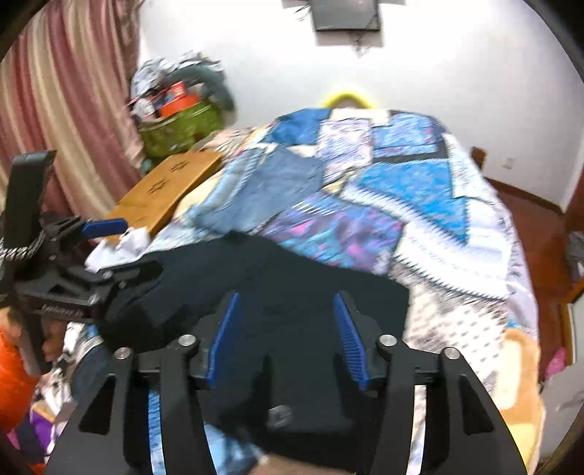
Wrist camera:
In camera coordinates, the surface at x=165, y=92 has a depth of 128.0 centimetres.
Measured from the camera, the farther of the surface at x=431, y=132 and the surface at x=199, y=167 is the surface at x=199, y=167.
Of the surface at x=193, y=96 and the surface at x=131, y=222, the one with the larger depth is the surface at x=193, y=96.
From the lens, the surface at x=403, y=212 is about 34.7 centimetres away.
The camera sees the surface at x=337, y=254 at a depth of 31.7 centimetres.
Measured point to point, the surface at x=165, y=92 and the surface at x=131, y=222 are 135.4 centimetres apart.
